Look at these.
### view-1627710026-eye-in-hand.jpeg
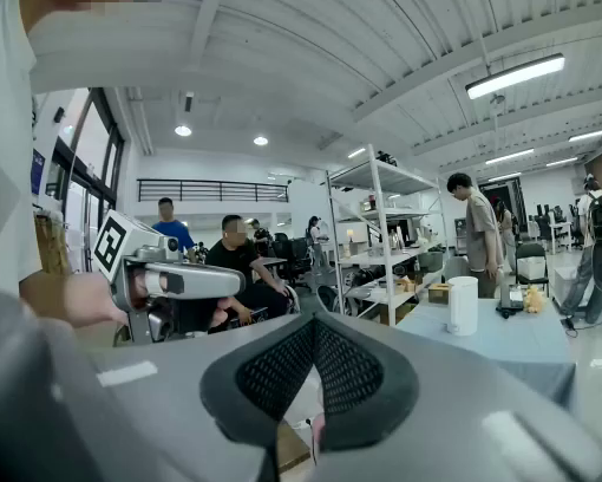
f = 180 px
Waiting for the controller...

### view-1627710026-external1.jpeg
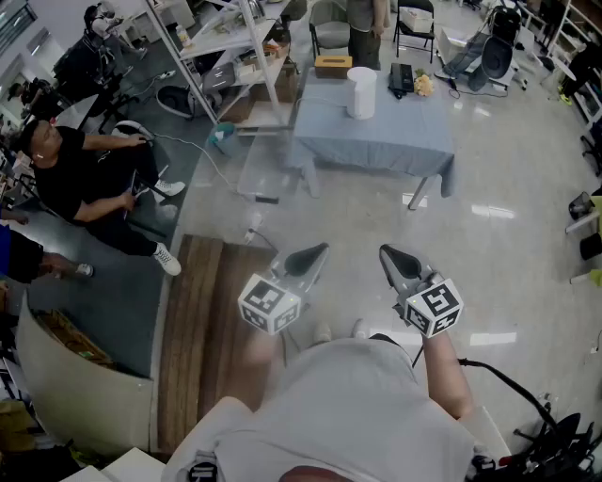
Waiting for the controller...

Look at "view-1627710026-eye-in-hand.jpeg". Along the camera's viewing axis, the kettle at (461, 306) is 1.9 ft out.
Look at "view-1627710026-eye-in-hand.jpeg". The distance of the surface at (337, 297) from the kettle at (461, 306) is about 5.1 ft.
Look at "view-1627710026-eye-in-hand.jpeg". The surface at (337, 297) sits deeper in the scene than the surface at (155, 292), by 6.2 ft.
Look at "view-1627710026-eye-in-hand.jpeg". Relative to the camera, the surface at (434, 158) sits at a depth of 11.8 ft.
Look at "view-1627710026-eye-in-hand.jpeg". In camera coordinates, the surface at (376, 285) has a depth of 5.6 ft.
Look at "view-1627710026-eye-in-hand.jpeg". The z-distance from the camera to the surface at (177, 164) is 18.8 ft.
